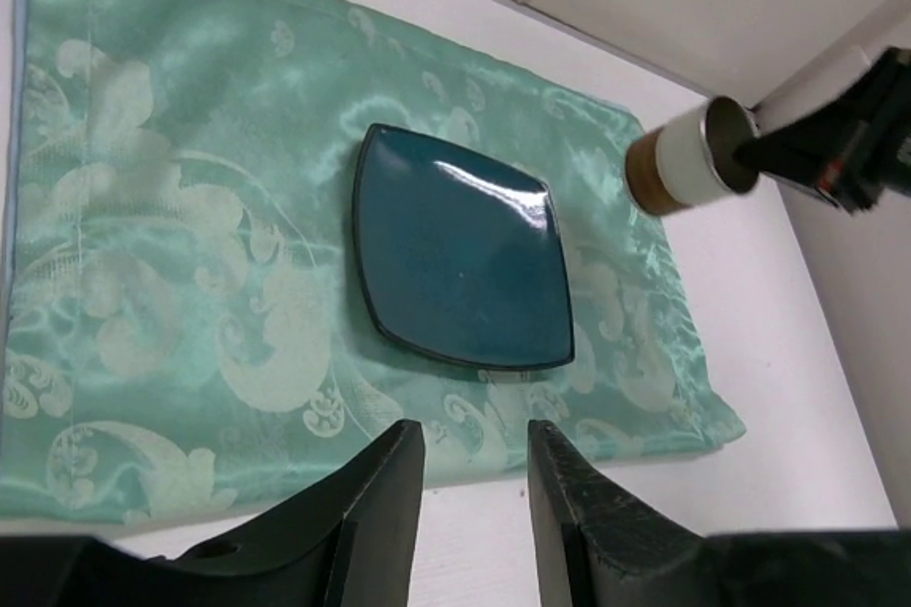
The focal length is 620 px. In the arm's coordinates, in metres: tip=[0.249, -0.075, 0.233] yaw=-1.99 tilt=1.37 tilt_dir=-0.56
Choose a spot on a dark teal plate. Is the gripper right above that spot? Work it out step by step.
Dark teal plate: pixel (461, 260)
Where the gripper would land: (240, 549)
Error right in the image ≈ 0.119 m
Error up in the image ≈ 0.210 m
Image right, in the arm's axes = (cos(yaw), sin(yaw)) = (cos(-1.99), sin(-1.99)) = (-0.407, -0.913)
Image up, in the arm's axes = (-sin(yaw), cos(yaw)) = (0.913, -0.407)
Move = error right × image right + error up × image up = 0.119 × (-0.407, -0.913) + 0.210 × (0.913, -0.407) = (0.143, -0.194) m
Target = tip + move = (0.249, -0.075) + (0.143, -0.194) = (0.392, -0.269) m
Distance to move = √(0.143² + (-0.194)²) = 0.241 m
Lined up (within 0.02 m)? 0.241 ≥ 0.02, so no
